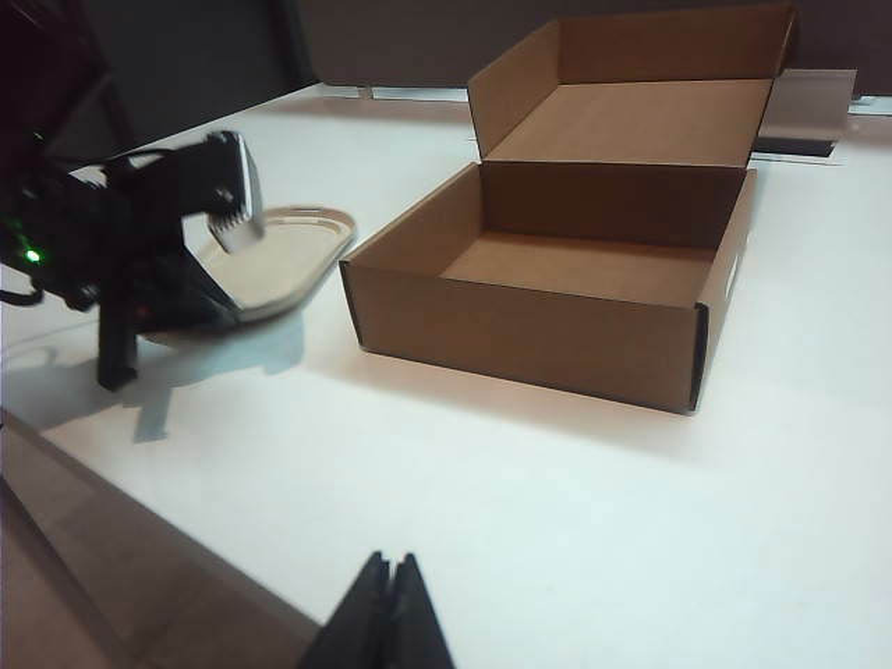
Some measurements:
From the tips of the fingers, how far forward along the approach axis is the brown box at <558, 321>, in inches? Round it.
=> 8 in
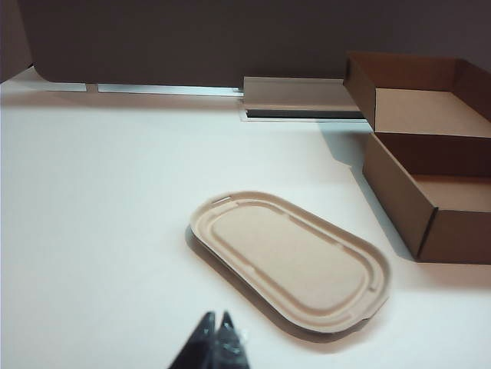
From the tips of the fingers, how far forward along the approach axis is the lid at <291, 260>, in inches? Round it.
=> 7 in
